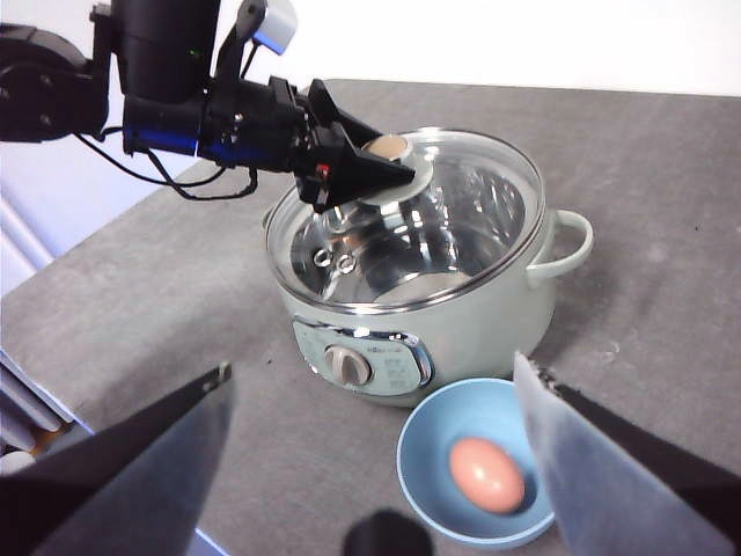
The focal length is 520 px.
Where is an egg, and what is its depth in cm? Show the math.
Position in the image: (486, 475)
Endpoints: (466, 496), (508, 454)
Apparent span = √((508 − 466)² + (496 − 454)²) = 59 px
Actual span ≈ 4.0 cm
Depth = focal length × actual span / apparent span = 520 × 4.0 / 59 = 35.3 cm
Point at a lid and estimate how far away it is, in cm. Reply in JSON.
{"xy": [463, 221], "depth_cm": 51.7}
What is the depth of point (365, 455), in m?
0.43
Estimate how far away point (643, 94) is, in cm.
74.5
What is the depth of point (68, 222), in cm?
141.8
